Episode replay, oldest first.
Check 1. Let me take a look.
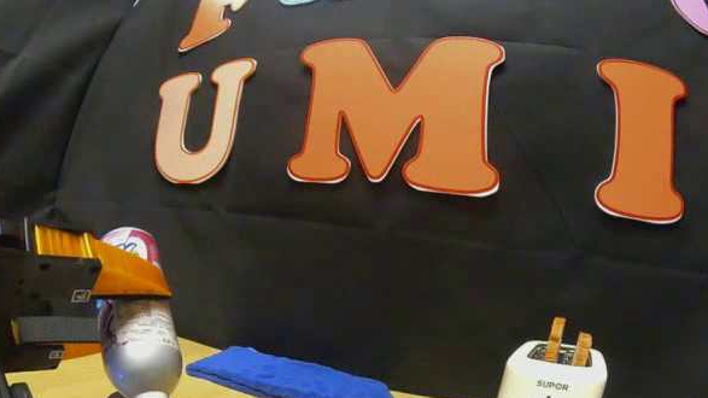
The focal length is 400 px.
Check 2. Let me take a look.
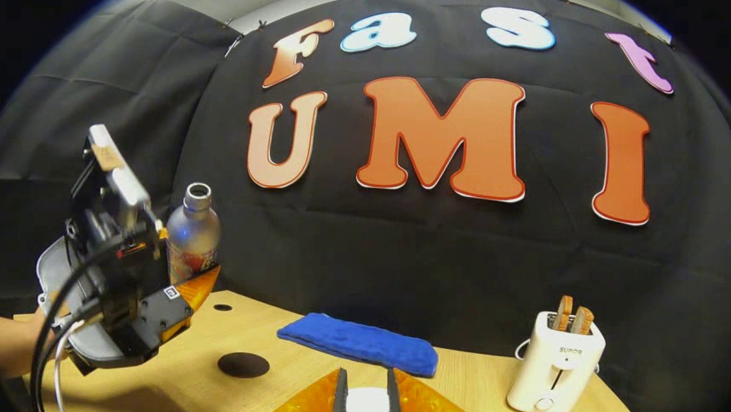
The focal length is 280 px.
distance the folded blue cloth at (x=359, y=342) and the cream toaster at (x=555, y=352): It's about 396 mm.
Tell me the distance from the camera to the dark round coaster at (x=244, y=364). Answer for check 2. About 379 mm from the camera.
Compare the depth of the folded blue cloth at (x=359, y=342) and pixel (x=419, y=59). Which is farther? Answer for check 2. I think pixel (x=419, y=59).
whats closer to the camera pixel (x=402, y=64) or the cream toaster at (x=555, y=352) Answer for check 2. The cream toaster at (x=555, y=352) is closest.
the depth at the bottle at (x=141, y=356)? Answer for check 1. About 215 mm.
